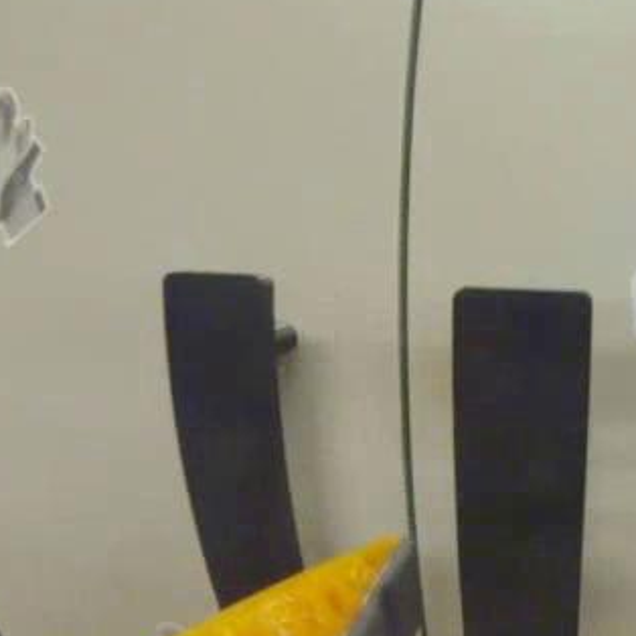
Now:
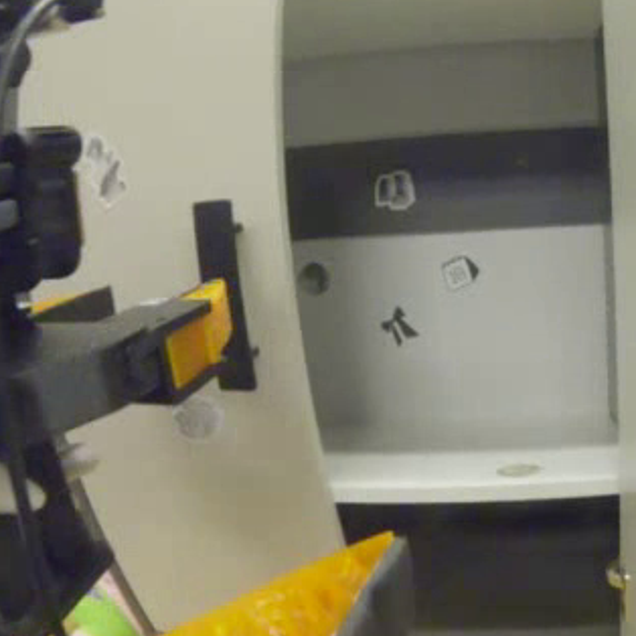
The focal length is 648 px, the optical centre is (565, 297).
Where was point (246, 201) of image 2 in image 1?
[324, 257]
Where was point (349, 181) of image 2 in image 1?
hidden
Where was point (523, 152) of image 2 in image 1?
out of view
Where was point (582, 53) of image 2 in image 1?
out of view
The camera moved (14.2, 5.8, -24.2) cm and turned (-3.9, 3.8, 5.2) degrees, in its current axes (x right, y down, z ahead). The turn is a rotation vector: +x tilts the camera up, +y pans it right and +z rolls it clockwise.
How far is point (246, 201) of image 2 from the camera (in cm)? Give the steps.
Same point in image 1: (324, 257)
Lens distortion: too large to triangulate
Depth ≈ 40.9 cm
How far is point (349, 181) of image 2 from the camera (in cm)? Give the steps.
Same point in image 1: hidden, so can't triangulate
Depth ≈ 73.8 cm
